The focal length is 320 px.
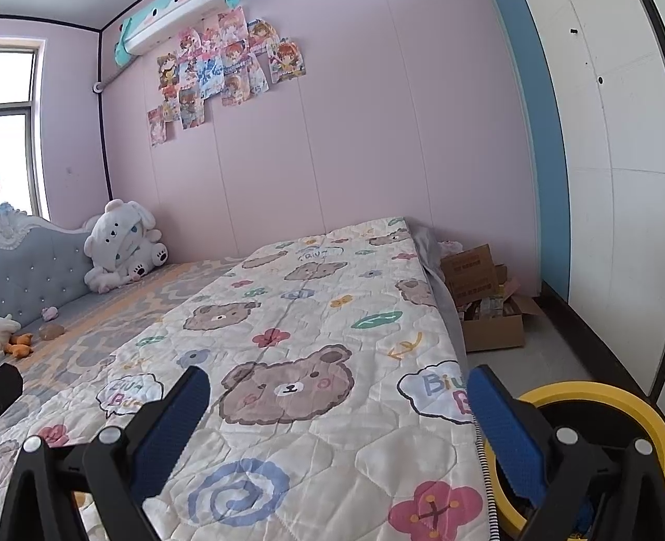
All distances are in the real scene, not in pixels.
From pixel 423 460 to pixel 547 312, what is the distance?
1614mm

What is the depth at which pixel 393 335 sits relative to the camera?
0.575m

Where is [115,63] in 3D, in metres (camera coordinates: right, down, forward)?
(-1.832, -1.742, 1.778)

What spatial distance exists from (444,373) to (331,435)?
0.190 metres

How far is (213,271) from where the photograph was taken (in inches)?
64.72

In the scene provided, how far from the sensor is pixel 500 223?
61.20 inches

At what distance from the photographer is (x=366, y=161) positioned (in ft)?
5.407

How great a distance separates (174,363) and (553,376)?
53.66 inches

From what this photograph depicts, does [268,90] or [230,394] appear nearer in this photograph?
[230,394]

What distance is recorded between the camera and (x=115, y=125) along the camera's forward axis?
6.497 ft

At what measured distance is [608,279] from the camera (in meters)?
0.822

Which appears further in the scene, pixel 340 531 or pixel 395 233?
pixel 395 233

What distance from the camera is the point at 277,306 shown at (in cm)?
86.2

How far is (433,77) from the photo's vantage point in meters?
1.410

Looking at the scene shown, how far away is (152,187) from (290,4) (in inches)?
62.36

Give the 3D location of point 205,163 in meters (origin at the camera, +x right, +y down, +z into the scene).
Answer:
(-0.826, -0.695, 1.882)

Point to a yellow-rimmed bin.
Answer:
(650, 423)

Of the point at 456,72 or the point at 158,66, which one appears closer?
the point at 456,72
